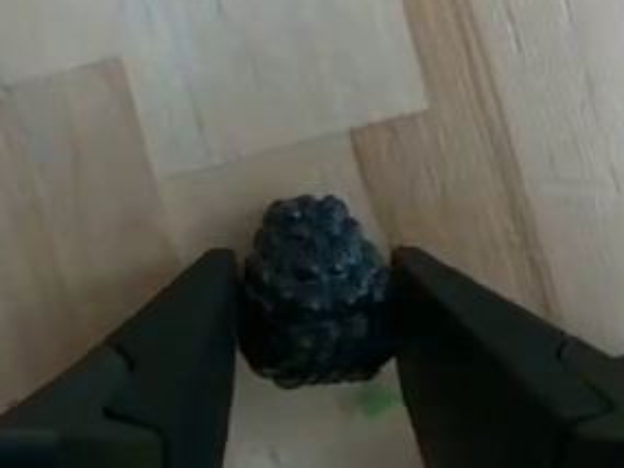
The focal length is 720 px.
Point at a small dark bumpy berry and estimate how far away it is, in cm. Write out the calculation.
Position in the image: (314, 320)
Edges: (301, 197), (321, 384)
Span in the image = √((321 − 301)² + (384 − 197)²) = 188 px
Actual span ≈ 2.6 cm
Distance = focal length × actual span ÷ span in the image = 720 × 2.6 ÷ 188 = 10.0 cm
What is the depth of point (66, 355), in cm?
10.8
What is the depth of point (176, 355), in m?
0.071
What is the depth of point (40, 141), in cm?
10.7
